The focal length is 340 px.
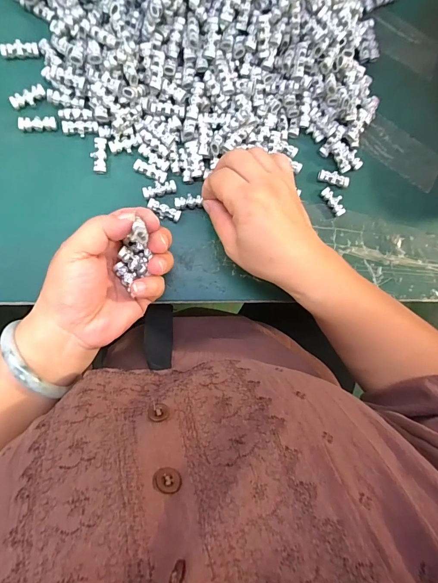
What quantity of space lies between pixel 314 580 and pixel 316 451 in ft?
0.180

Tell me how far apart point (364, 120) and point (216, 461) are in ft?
1.079

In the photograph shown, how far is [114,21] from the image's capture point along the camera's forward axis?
0.284 metres

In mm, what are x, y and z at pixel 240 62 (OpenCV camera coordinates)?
(19, -208, 312)

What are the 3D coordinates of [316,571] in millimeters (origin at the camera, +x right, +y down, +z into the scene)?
(43, 123, 151)

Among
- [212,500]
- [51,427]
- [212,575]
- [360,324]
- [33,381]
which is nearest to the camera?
[212,575]

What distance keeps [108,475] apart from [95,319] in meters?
0.107

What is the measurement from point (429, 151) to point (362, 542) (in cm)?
36.8

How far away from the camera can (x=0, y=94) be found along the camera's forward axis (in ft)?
0.977

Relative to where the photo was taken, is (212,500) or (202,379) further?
(202,379)

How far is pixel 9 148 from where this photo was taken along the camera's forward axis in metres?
0.297

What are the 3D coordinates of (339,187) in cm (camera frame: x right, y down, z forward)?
(12.0, -10.4, 34.4)

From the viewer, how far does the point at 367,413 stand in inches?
8.81

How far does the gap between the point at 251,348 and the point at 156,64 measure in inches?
10.77

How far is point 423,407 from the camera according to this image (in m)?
0.267

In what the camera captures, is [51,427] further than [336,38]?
No

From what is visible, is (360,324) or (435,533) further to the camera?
(360,324)

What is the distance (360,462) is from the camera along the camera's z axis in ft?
0.605

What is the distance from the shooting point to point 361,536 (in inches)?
6.20

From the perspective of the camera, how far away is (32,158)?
0.299 metres

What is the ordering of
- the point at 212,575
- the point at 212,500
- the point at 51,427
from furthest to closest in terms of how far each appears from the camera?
the point at 51,427 > the point at 212,500 > the point at 212,575

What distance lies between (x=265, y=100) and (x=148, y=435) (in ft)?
0.987

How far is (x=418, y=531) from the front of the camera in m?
0.157
